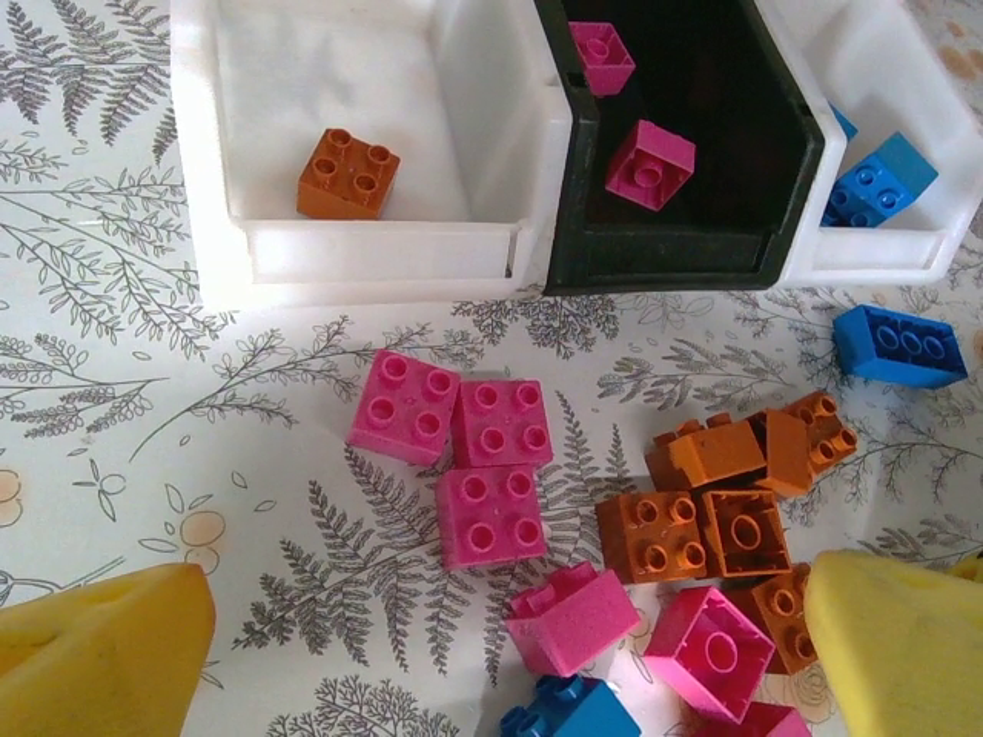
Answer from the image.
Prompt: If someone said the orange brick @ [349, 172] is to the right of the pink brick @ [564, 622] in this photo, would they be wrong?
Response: yes

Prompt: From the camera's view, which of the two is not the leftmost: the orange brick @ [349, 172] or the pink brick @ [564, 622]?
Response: the pink brick

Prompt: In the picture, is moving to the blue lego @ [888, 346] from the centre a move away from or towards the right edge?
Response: towards

